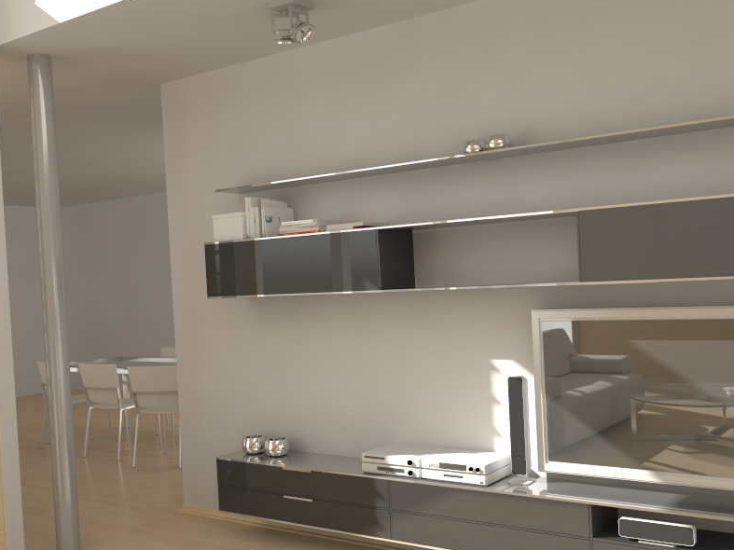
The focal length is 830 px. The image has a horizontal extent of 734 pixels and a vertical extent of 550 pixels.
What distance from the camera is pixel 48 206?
452 centimetres

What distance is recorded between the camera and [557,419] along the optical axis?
3.62 metres

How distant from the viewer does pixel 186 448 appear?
5.25 m

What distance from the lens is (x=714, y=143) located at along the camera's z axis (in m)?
3.28

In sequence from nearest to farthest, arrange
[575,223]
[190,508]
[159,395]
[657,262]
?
[657,262]
[575,223]
[190,508]
[159,395]

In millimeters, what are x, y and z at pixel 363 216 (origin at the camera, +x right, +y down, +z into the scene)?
(-18, -305, 4360)

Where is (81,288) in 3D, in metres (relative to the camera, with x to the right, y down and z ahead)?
(-4.15, 0.20, 12.27)

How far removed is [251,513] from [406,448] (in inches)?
39.6

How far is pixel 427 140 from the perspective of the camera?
13.5 ft

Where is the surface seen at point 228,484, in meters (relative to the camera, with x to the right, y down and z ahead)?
(-0.76, 1.16, 4.59)

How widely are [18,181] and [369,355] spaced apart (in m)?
6.61

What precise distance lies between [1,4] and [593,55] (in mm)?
2960

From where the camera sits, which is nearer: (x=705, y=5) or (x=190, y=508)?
(x=705, y=5)

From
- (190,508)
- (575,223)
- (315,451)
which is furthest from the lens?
(190,508)

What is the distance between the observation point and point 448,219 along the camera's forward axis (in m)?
4.05

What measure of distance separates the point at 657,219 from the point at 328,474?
2061mm

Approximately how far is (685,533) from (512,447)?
2.80 feet

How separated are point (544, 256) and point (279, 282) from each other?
140cm

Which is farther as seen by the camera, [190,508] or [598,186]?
[190,508]

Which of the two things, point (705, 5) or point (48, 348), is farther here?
point (48, 348)

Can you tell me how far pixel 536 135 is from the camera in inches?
148

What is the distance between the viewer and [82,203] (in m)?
12.1

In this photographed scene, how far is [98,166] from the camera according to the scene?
8612 millimetres
